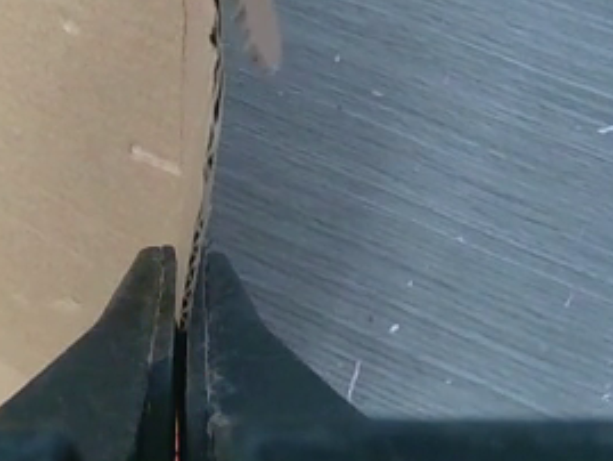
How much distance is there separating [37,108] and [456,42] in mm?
214

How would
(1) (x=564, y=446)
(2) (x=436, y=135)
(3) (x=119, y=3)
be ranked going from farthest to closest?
(2) (x=436, y=135) → (3) (x=119, y=3) → (1) (x=564, y=446)

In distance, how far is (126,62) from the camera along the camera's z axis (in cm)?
16.5

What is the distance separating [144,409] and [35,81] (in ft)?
0.385

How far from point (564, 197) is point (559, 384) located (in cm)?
6.8

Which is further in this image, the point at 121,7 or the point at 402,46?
the point at 402,46

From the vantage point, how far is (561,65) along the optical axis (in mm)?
355

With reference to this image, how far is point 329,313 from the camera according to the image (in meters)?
0.346

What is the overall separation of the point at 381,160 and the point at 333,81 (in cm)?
3.8

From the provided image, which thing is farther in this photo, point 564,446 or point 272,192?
point 272,192

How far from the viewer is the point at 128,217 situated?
0.189m

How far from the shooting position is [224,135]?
359 mm

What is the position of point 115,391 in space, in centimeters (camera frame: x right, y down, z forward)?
(-1.8, 1.5, 8.6)

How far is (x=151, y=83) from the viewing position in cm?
16.4

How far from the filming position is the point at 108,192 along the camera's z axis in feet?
0.619

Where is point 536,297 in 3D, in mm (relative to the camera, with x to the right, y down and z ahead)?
(83, 24, 343)

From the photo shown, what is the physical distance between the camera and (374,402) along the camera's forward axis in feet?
1.115

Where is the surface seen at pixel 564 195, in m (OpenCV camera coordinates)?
(0.095, -0.014, 0.348)

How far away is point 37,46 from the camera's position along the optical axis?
0.176 metres

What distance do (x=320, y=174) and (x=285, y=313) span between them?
56 millimetres

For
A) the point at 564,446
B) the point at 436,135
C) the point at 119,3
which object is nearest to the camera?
the point at 564,446

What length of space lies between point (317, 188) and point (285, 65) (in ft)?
0.173
